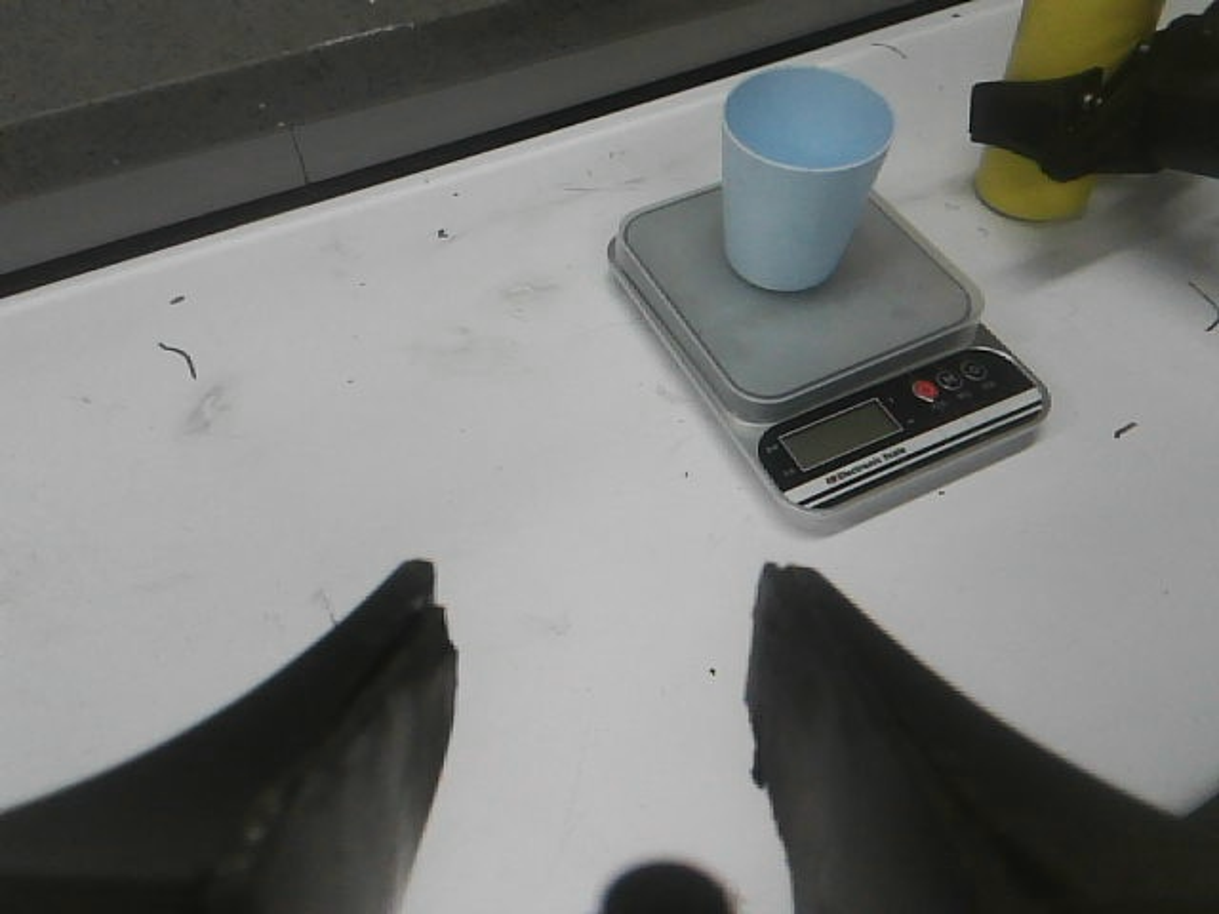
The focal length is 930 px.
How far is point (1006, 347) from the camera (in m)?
0.46
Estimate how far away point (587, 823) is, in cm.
34.1
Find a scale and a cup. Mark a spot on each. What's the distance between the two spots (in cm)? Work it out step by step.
Scale: pixel (865, 389), depth ~ 43.9 cm
Cup: pixel (806, 128), depth ~ 44.3 cm
Gap in the image plane ~ 12.6 cm
Depth gap = 44.3 - 43.9 = 0.4 cm
Straight-line distance = sqrt(gap in the image plane**2 + depth gap**2) = sqrt(12.6**2 + 0.4**2) = 12.6 cm
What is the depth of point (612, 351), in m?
0.48
